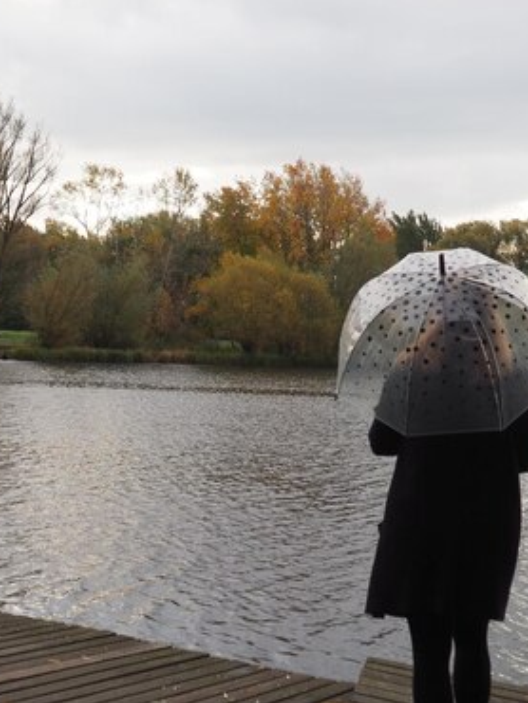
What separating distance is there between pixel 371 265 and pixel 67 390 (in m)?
27.8

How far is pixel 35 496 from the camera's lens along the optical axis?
15.1 metres

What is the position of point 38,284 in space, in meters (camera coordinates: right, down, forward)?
(-12.76, -3.82, 56.76)

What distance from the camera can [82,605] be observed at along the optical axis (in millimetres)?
9661

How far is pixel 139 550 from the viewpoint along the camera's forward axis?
11983 millimetres

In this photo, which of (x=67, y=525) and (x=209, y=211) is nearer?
(x=67, y=525)

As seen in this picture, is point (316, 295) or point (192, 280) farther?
point (192, 280)

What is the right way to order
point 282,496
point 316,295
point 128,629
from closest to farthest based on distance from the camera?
1. point 128,629
2. point 282,496
3. point 316,295

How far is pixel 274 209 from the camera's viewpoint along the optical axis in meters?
69.4

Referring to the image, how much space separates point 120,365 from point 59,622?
4709 centimetres

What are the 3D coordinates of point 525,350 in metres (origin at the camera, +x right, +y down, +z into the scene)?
(0.95, 0.00, 3.58)

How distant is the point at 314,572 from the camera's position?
11.0 m

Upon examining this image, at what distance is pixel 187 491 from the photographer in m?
16.0

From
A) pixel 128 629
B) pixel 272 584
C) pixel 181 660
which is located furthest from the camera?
pixel 272 584

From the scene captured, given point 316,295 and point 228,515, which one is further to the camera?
point 316,295

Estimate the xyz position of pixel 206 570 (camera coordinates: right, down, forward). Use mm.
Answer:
(-643, 2440, 11032)

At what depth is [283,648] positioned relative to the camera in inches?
334

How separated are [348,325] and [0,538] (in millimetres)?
9405

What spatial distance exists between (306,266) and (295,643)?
193 feet

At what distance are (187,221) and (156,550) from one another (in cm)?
6210

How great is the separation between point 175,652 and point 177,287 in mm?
61527

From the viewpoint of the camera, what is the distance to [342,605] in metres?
9.80

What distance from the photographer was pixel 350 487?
1691 centimetres
